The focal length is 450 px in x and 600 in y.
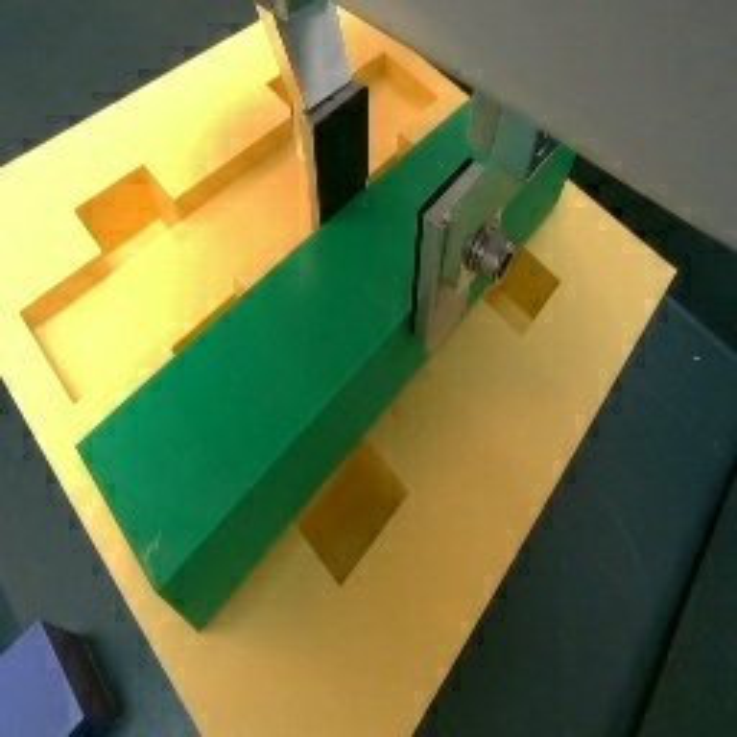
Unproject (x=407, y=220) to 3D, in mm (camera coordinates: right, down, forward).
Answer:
(15, -36, 146)

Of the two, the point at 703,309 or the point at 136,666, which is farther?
the point at 703,309

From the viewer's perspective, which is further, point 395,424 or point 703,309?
point 703,309

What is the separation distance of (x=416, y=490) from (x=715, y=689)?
0.136 metres

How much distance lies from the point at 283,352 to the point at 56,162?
14.7cm

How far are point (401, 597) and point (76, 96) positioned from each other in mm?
311

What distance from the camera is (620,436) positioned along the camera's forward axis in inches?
9.09

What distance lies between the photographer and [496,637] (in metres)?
0.188

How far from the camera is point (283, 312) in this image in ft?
0.424

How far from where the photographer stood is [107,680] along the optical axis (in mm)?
170

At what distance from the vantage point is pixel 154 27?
325 mm

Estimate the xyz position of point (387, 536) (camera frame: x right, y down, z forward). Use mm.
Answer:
(9, 41, 145)

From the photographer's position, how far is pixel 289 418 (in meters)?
0.115

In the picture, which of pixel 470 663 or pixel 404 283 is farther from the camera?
pixel 470 663

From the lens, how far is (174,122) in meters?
0.211

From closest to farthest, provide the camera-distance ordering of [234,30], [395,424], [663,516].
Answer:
[395,424]
[663,516]
[234,30]

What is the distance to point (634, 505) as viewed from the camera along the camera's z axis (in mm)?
217

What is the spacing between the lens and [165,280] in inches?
7.36

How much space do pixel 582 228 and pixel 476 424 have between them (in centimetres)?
10.0

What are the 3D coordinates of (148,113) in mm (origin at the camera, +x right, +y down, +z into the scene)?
(-101, -91, 212)

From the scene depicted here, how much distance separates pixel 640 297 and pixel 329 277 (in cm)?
14.5

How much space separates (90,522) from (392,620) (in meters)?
0.096

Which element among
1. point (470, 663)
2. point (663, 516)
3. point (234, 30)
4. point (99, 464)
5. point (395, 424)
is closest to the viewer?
point (99, 464)
